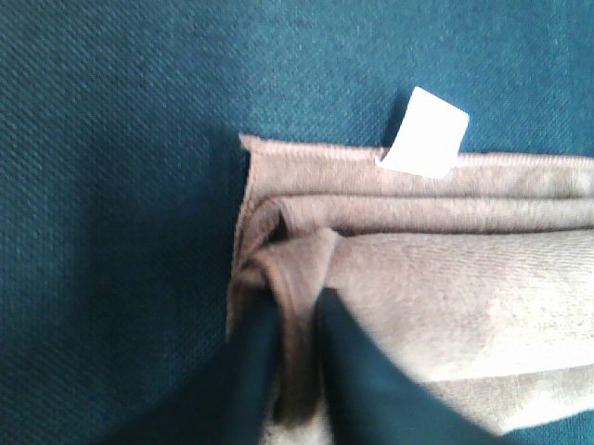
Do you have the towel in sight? Yes
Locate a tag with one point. (424, 133)
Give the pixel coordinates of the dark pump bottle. No dark pump bottle in this image
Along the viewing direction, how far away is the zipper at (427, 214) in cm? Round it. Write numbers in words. Not in view
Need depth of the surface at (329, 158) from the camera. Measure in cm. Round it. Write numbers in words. Seventeen centimetres
